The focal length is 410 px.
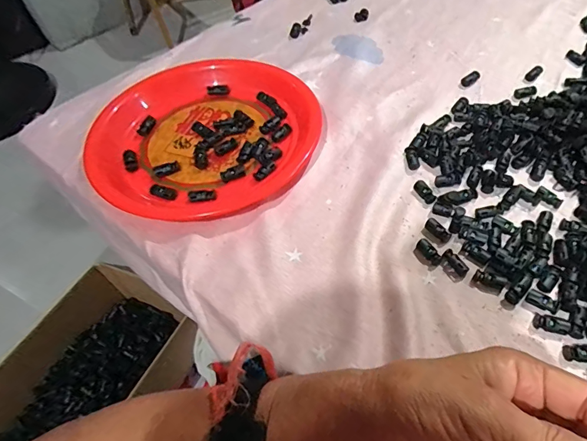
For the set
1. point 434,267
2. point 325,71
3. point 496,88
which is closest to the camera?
point 434,267

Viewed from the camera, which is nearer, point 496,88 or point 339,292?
point 339,292

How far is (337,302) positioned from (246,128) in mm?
250

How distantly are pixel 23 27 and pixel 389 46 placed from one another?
1577 millimetres

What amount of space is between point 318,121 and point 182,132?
16.5 cm

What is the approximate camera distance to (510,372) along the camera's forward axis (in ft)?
0.67

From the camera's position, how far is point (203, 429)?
0.818 ft

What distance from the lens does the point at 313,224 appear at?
41.7 centimetres

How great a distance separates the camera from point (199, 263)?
15.86 inches

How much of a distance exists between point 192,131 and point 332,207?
203 millimetres

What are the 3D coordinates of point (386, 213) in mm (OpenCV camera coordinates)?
(96, -7, 411)

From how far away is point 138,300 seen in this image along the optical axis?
0.86 meters

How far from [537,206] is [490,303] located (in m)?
0.13

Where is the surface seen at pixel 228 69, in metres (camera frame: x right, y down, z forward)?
(-0.079, -0.191, 0.543)

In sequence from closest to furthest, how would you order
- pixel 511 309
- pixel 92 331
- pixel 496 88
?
pixel 511 309 → pixel 496 88 → pixel 92 331

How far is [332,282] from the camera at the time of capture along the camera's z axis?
373 millimetres

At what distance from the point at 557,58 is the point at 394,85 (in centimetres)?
23.3

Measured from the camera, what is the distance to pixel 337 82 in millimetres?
549

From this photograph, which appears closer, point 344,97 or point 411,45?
point 344,97

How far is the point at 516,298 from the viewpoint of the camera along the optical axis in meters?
0.34

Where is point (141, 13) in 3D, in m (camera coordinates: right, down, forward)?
(-0.536, -0.745, 1.590)

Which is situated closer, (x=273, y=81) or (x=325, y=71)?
(x=273, y=81)

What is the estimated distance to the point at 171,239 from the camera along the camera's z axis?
422mm
